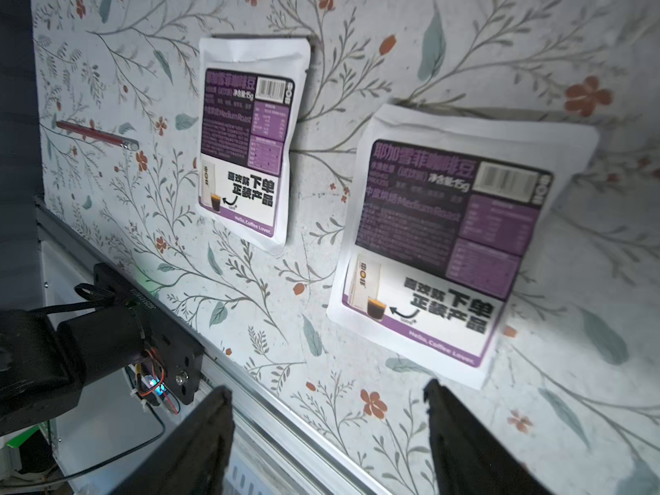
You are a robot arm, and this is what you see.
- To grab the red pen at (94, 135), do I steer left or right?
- Going by the photo, left.
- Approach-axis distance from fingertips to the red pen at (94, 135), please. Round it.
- Around 25cm to go.
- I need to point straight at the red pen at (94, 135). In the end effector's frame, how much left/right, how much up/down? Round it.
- The gripper should go 26cm to the left and 5cm up.
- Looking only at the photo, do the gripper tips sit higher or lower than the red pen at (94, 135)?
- The gripper tips are lower in the photo.
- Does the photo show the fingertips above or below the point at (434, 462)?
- In the photo, the fingertips are above the point at (434, 462).
